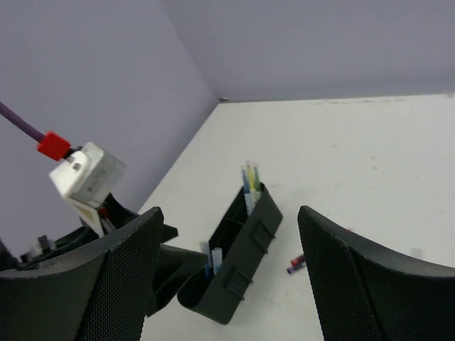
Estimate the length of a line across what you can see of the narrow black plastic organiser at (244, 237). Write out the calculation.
Actual size ≈ 22.3 cm
Edges: (200, 313), (269, 195)
Size in pixels = √((269 − 200)² + (313 − 195)²) = 137 px
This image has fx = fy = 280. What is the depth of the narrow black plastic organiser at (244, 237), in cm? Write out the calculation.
Depth = focal length × actual size ÷ size in pixels = 280 × 22.3 ÷ 137 = 45.6 cm
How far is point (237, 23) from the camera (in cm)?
72.2
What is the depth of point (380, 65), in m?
0.61
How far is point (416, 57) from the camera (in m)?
0.56
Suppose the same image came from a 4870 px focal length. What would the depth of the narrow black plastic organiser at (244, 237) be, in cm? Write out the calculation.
Depth = focal length × actual size ÷ size in pixels = 4870 × 22.3 ÷ 137 = 792.7 cm
